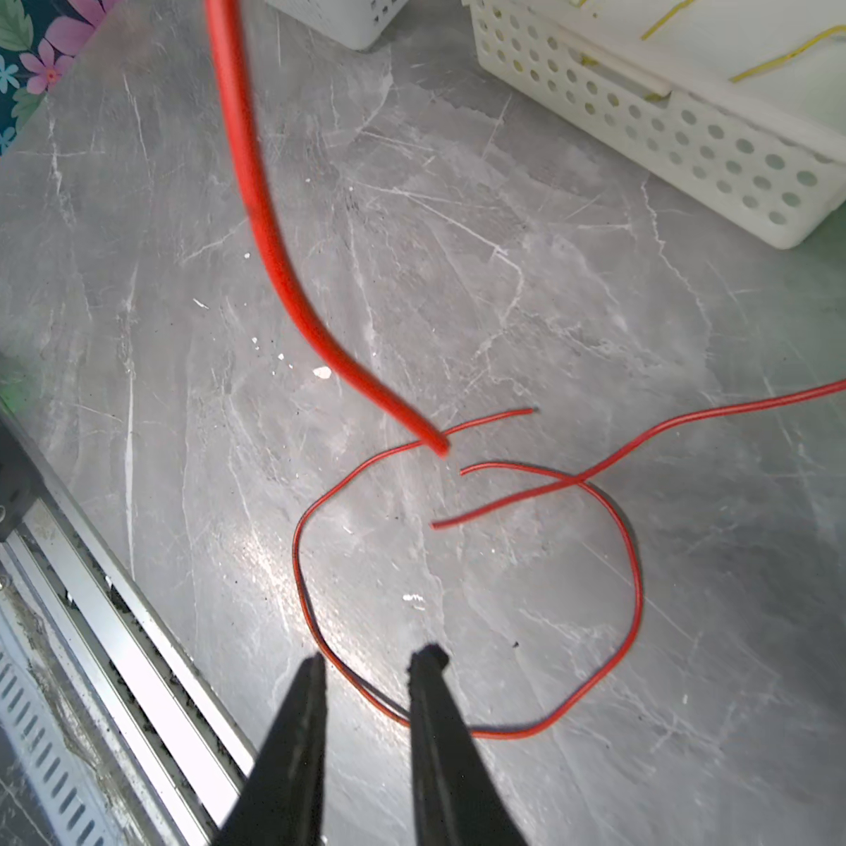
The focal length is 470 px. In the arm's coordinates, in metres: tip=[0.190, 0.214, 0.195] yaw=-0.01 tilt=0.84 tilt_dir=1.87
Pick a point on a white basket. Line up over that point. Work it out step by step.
White basket: at (771, 183)
Where the gripper would land: (463, 621)
Gap right in the picture ≈ 0.163 m
Gap up in the picture ≈ 0.191 m
Picture right, in the arm's axes = (cos(yaw), sin(yaw)) = (cos(-0.01), sin(-0.01)) = (1.000, -0.010)
Picture up, in the arm's axes = (-sin(yaw), cos(yaw)) = (0.010, 1.000)
Move = gap right × picture right + gap up × picture up = 0.163 × (1.000, -0.010) + 0.191 × (0.010, 1.000) = (0.165, 0.189) m
Goal = tip + move = (0.190, 0.214) + (0.165, 0.189) = (0.355, 0.403) m
Distance to move = √(0.165² + 0.189²) = 0.251 m
Lined up already (within 0.02 m)? 0.251 ≥ 0.02, so no
